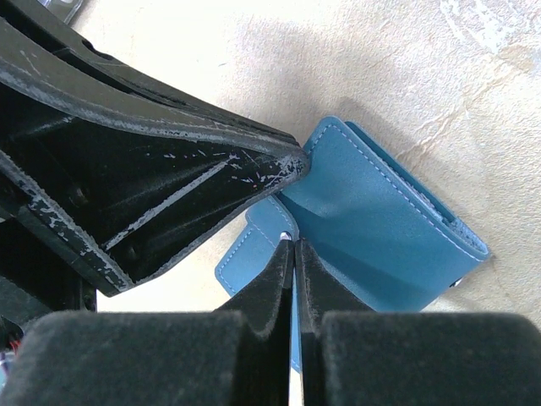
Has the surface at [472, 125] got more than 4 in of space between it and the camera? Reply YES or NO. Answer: YES
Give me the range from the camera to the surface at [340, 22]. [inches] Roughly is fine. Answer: 6
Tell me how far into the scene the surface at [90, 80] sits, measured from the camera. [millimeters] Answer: 96
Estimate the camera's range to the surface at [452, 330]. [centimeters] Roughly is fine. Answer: 3
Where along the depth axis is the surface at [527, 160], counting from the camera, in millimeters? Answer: 115
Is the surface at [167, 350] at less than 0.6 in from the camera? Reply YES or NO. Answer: NO
